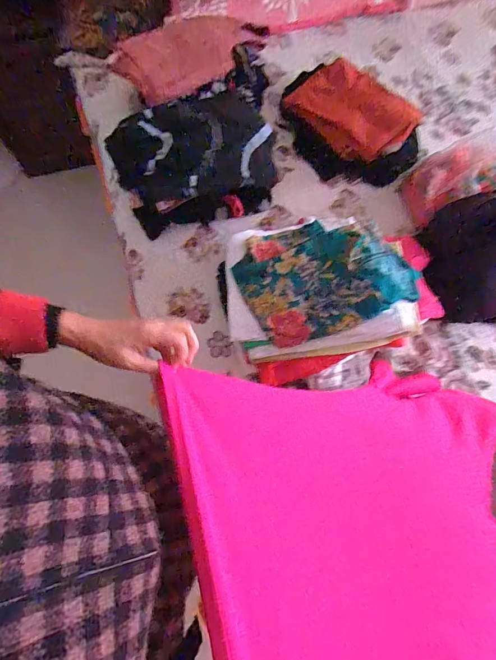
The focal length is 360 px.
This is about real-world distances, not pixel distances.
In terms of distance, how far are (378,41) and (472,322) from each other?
922mm

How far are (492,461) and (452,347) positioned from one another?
0.929 feet

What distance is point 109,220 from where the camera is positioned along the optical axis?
0.913 meters

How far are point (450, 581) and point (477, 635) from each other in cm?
5.6

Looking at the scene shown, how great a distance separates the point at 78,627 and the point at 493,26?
1.607 meters

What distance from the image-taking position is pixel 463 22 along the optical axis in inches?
42.31

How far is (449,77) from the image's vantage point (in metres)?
1.037

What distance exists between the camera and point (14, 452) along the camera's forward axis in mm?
210

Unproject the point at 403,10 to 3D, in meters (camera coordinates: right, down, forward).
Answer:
(0.475, -0.979, 1.111)

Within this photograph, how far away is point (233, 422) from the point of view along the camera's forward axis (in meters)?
0.490

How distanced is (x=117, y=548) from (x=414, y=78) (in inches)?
51.74

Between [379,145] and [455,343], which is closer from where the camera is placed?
[455,343]

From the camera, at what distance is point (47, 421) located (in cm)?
23.6

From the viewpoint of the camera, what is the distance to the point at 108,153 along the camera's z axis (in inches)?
34.15

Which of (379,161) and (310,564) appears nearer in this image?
(310,564)

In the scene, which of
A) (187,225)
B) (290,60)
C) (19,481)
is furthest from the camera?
(290,60)

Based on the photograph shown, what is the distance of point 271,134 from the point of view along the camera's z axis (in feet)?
2.764

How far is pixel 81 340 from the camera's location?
1.292 feet

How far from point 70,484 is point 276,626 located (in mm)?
366

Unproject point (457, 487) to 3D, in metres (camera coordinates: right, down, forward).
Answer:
(0.304, 0.229, 0.527)

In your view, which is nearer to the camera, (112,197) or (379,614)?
(379,614)

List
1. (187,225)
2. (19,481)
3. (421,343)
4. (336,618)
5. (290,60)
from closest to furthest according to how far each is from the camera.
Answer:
(19,481), (336,618), (421,343), (187,225), (290,60)

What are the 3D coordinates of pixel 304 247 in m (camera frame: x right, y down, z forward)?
(0.111, -0.162, 0.717)
